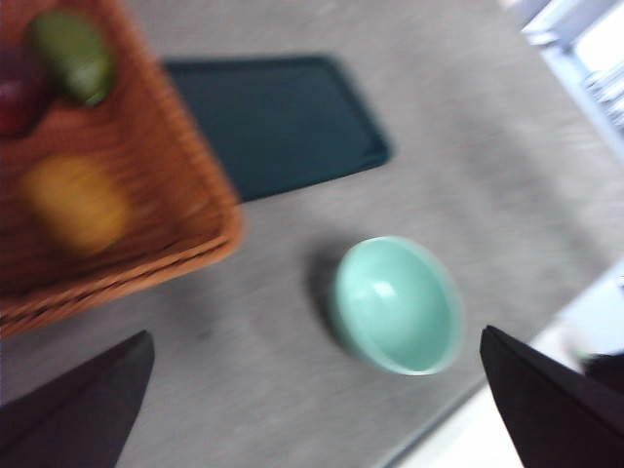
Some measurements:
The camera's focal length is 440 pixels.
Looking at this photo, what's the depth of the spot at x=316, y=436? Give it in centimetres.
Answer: Around 35 cm.
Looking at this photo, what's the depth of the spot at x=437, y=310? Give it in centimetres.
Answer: Around 42 cm.
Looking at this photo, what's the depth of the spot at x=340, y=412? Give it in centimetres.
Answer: Around 37 cm.
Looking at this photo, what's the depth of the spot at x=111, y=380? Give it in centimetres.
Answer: Around 10 cm.
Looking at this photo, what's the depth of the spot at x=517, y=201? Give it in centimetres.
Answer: Around 62 cm.
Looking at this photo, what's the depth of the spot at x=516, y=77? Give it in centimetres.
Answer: Around 80 cm.
